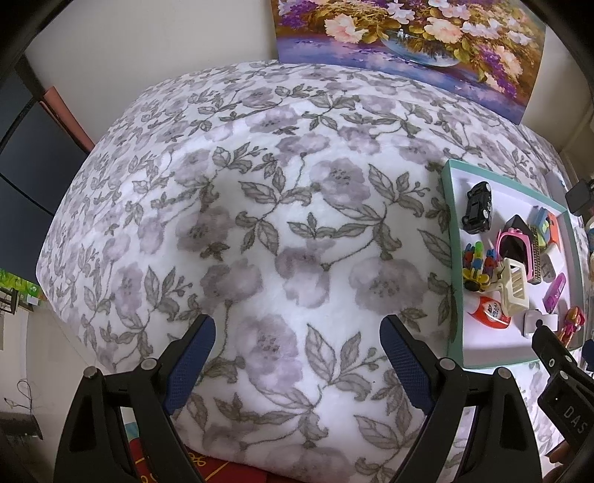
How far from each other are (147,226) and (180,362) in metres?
0.266

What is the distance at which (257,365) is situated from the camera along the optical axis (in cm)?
19.3

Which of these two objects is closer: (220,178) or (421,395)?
(421,395)

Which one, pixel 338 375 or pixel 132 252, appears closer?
pixel 338 375

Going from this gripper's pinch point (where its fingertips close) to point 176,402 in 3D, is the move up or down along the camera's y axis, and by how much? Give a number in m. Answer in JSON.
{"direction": "down", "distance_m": 0.018}

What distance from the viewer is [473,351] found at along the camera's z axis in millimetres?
166

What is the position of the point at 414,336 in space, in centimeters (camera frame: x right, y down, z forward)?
(11.2, 7.6, 18.5)

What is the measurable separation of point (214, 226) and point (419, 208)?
237mm

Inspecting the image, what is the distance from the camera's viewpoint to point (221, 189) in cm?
26.8

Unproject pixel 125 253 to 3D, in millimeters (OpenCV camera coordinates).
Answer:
(-241, -3, 257)

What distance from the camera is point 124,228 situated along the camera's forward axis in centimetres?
27.3

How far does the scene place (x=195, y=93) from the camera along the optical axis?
1.285ft

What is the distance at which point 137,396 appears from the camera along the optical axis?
0.049 m

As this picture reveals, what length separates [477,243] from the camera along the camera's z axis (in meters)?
0.173

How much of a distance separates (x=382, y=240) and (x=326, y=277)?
0.070 m

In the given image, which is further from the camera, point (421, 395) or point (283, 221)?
point (283, 221)

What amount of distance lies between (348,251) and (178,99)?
530 mm

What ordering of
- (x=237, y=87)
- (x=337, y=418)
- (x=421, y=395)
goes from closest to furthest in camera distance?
(x=421, y=395), (x=337, y=418), (x=237, y=87)

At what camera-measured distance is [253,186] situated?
263 millimetres

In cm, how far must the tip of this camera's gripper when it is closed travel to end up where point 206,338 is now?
5.4

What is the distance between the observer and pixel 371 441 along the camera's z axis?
0.501 ft

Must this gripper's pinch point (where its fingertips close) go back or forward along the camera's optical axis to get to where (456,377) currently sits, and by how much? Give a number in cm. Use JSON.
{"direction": "back", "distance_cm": 7.2}

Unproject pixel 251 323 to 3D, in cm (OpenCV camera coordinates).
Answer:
(-4.3, 6.5, 20.8)

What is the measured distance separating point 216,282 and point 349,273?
13.4 cm

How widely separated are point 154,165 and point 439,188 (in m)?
0.423

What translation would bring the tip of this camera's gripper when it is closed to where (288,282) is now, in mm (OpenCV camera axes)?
(-7, -9, 88)

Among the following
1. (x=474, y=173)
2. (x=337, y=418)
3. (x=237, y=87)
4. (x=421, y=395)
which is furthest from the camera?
(x=237, y=87)
